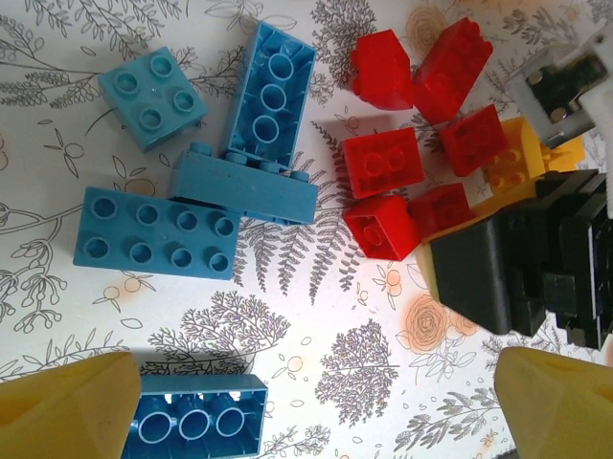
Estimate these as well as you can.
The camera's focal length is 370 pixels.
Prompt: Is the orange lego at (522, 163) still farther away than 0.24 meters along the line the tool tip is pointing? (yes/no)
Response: No.

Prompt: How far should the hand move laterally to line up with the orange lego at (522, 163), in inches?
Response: Right 5.6 inches.

